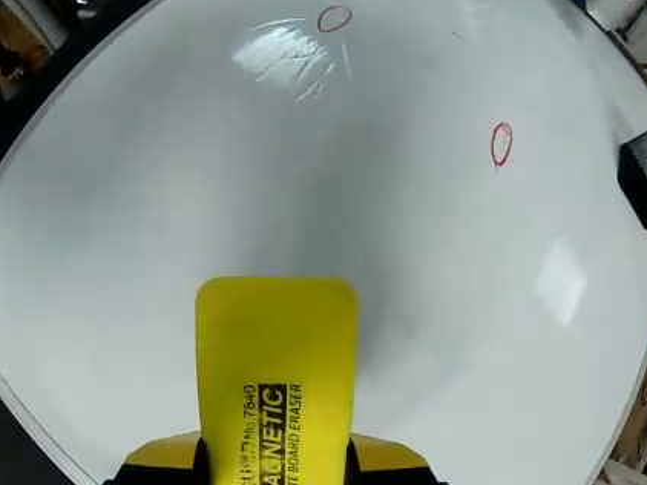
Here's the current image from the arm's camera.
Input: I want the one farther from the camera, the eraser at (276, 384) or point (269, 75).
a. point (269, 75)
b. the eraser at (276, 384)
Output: a. point (269, 75)
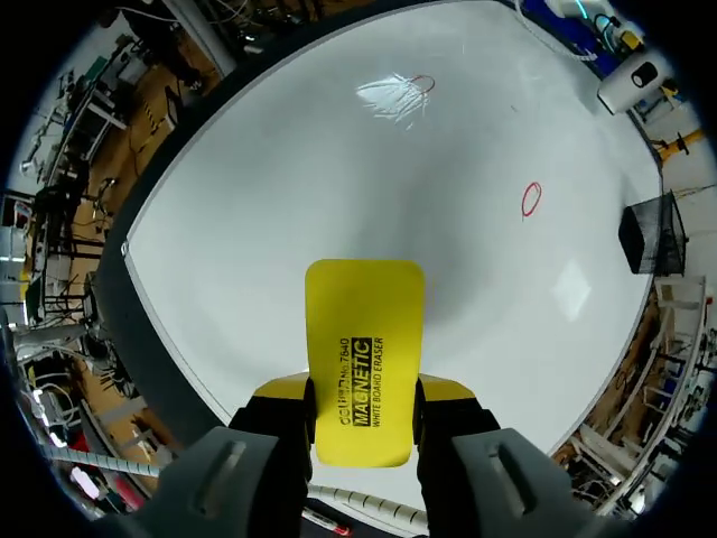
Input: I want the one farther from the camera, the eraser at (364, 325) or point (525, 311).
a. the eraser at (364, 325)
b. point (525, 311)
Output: b. point (525, 311)
